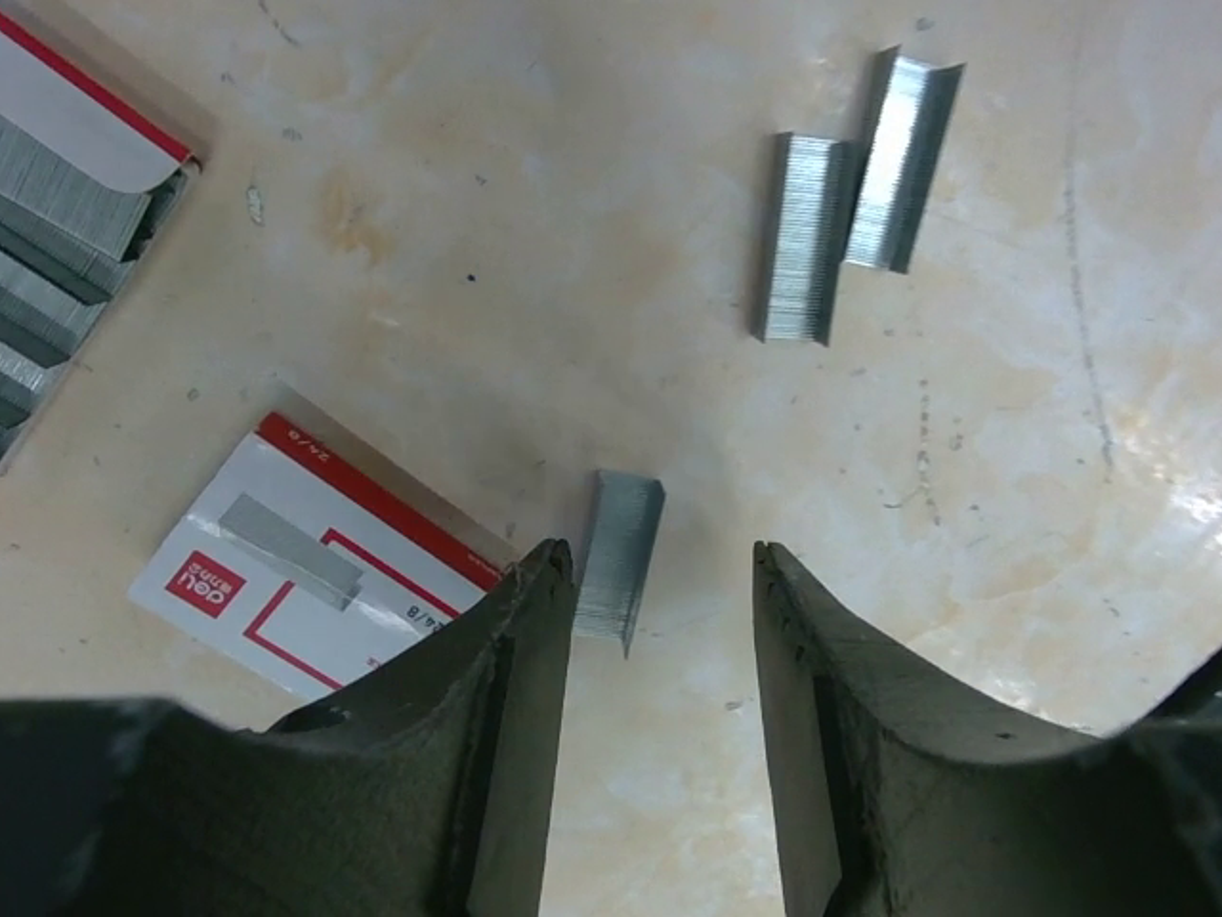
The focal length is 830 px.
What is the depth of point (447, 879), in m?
0.062
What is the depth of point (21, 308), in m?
0.134
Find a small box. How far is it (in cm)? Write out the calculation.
Location: (317, 564)
Opposite edges: (253, 669), (396, 469)
Size in pixels = √((396 − 253)² + (669 − 469)²) = 246 px
Real size ≈ 4.4 cm
Depth = focal length × real size / size in pixels = 830 × 4.4 / 246 = 14.8 cm
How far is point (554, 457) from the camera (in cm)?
15.7
